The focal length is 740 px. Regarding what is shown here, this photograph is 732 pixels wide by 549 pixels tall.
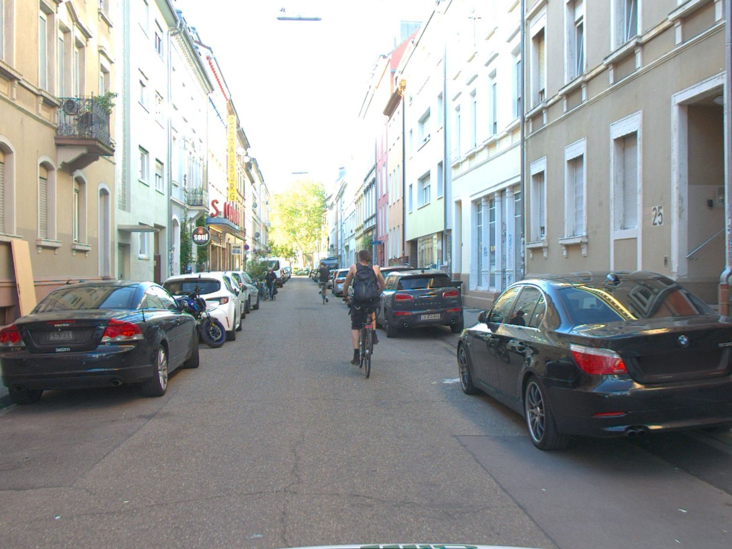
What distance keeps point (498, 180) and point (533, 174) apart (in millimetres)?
3396

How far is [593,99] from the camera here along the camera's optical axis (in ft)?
49.7

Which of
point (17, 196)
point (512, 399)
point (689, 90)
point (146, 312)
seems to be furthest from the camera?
point (17, 196)

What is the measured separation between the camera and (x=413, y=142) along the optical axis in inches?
1547

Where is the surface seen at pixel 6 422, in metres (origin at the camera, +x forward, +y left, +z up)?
(8.02, 3.87, -1.52)

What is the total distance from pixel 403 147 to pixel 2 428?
35.8 meters

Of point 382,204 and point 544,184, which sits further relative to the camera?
point 382,204

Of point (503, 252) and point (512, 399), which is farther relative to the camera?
point (503, 252)

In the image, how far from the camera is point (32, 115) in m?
16.4

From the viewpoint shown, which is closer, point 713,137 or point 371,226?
point 713,137

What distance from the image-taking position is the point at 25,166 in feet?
51.8

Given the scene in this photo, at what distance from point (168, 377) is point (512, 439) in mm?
4679

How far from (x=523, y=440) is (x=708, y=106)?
24.8 feet

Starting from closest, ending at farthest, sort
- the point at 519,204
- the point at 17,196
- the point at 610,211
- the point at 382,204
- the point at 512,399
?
the point at 512,399 → the point at 610,211 → the point at 17,196 → the point at 519,204 → the point at 382,204

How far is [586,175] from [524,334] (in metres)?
9.38

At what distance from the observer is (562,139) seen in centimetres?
1711

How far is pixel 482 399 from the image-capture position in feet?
29.2

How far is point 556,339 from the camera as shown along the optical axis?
6.31m

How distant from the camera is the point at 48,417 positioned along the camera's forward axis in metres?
8.07

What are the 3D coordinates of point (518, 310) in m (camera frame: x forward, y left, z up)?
(7.67, -1.59, -0.36)

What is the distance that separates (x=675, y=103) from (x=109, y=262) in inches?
687

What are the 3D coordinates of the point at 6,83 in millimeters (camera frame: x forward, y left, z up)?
(14863, 7169, 3633)

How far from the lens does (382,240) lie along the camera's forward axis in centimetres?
5190
